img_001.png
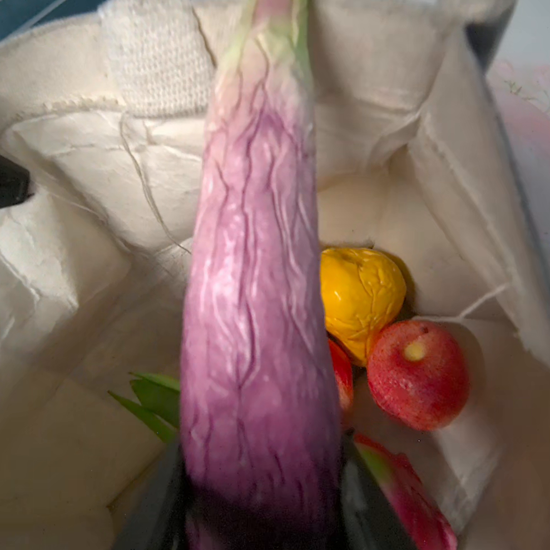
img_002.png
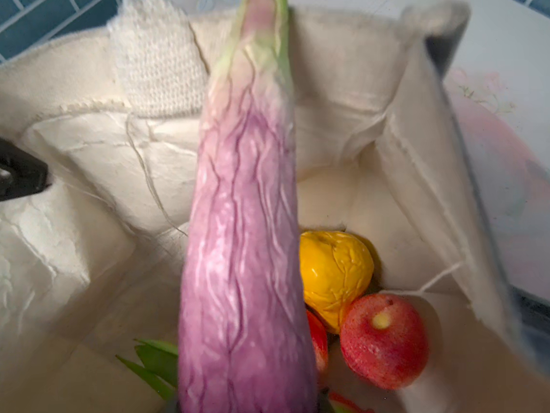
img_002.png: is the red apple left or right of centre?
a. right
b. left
a.
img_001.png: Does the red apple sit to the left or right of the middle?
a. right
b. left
a.
